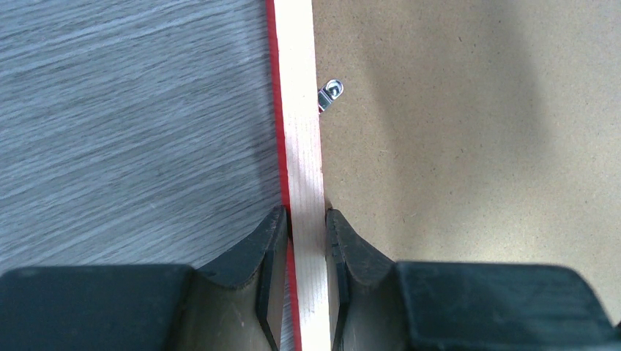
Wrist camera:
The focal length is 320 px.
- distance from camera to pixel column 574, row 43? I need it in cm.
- 17.9 centimetres or so.
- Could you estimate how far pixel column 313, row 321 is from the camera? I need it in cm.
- Depth: 15.1 centimetres.
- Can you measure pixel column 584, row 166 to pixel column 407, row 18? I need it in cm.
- They're about 14.7 centimetres apart.
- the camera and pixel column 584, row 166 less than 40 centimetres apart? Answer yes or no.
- yes
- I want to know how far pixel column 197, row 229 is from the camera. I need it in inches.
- Estimated at 5.6 inches.
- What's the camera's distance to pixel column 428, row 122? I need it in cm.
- The depth is 16.1 centimetres.
